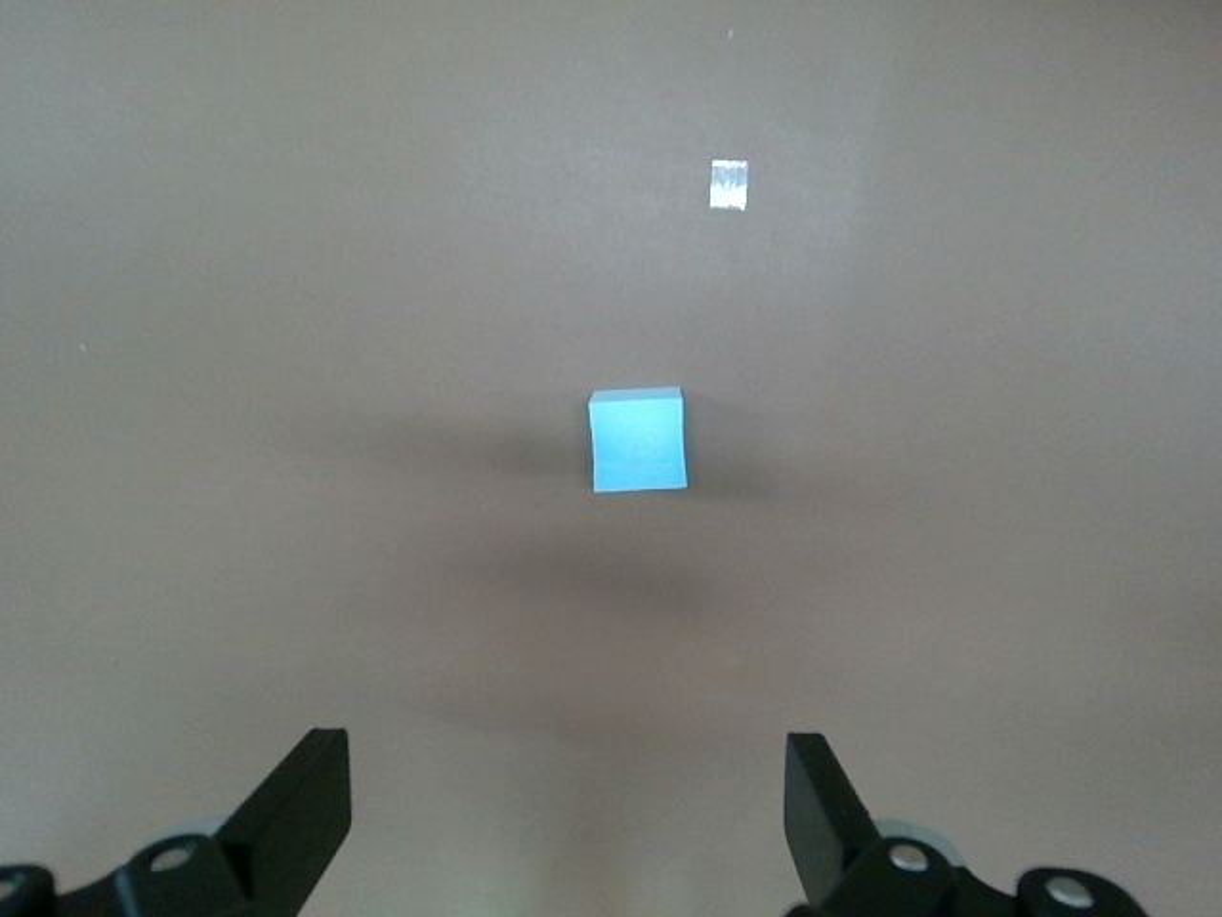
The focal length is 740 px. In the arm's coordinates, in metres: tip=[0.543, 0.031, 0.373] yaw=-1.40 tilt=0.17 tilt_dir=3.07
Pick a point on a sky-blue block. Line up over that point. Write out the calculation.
Sky-blue block: at (634, 421)
Going straight down, the gripper lands at: (620, 436)
Error right in the image ≈ 0.009 m
Error up in the image ≈ 0.010 m
Image right, in the arm's axes = (cos(yaw), sin(yaw)) = (cos(-1.40), sin(-1.40)) = (0.170, -0.985)
Image up, in the arm's axes = (-sin(yaw), cos(yaw)) = (0.985, 0.170)
Move = error right × image right + error up × image up = 0.009 × (0.170, -0.985) + 0.010 × (0.985, 0.170) = (0.011, -0.007) m
New position = tip + move = (0.543, 0.031) + (0.011, -0.007) = (0.554, 0.024) m
Length of the move = √(0.011² + (-0.007)²) = 0.013 m
Lined up already (within 0.02 m)? 0.013 < 0.02, so yes
